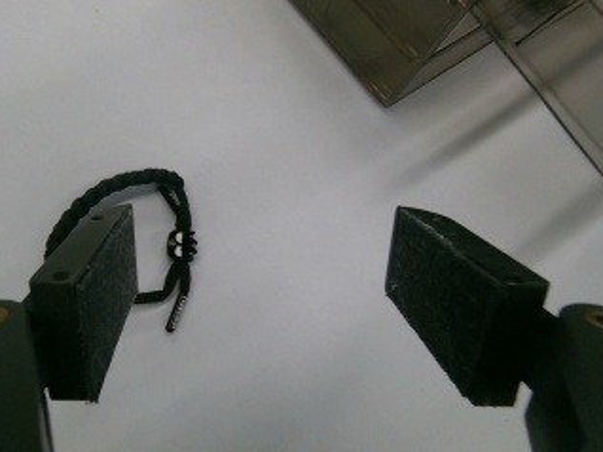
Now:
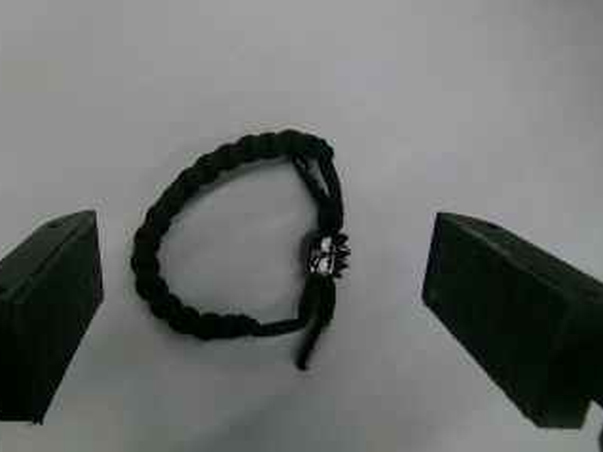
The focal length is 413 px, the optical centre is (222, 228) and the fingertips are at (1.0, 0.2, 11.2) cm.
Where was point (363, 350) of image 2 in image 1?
[216, 317]
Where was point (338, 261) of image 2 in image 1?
[188, 247]
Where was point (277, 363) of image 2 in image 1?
[152, 329]
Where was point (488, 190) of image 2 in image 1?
[289, 202]
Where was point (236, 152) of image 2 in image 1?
[114, 184]
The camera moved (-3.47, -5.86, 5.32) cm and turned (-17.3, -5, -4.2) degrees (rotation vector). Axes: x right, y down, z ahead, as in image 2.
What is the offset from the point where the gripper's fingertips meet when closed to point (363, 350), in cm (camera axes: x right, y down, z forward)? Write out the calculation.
In image 1: (216, 317)
Lens distortion: small
With the camera's turn undone = (216, 317) rotated by (17.3, 5, 4.2) degrees = (250, 192)
Disparity in y = 192 - 350 = -158 px
Pixels from centre = 192 - 228 = -36 px
Depth = (focal length · move down - pixels from centre · move ahead) / disparity = (413 · (-5.86) - (-36) · 5.32) / (-158) = (-2420.18 - (-191.52)) / (-158) = -2228.66 / (-158) = 14.1 cm
Right of the camera = (x - centre x) · depth / focal length = (363 - 222) · 14.1 / 413 = 4.8 cm
Down from the camera = (y - centre y) · depth / focal length = (350 - 228) · 14.1 / 413 = 4.2 cm
Offset = (right, down, depth) - fingertips = (4.8, 4.2, 14.1) - (1.0, 0.2, 11.2) = (3.8, 4.0, 2.9) cm
Would the fingertips close on that exact spot? no
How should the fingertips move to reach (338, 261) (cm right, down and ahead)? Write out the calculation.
In image 1: (188, 247)
Lens distortion: small
With the camera's turn undone = (188, 247) rotated by (17.3, 5, 4.2) degrees = (227, 119)
Disparity in y = 119 - 261 = -142 px
Pixels from centre = 119 - 228 = -109 px
Depth = (focal length · move down - pixels from centre · move ahead) / disparity = (413 · (-5.86) - (-109) · 5.32) / (-142) = (-2420.18 - (-579.88)) / (-142) = -1840.3 / (-142) = 13.0 cm
Right of the camera = (x - centre x) · depth / focal length = (338 - 222) · 13.0 / 413 = 3.7 cm
Down from the camera = (y - centre y) · depth / focal length = (261 - 228) · 13.0 / 413 = 1.0 cm
Offset = (right, down, depth) - fingertips = (3.7, 1.0, 13.0) - (1.0, 0.2, 11.2) = (2.7, 0.8, 1.8) cm
Would the fingertips close on that exact spot? no
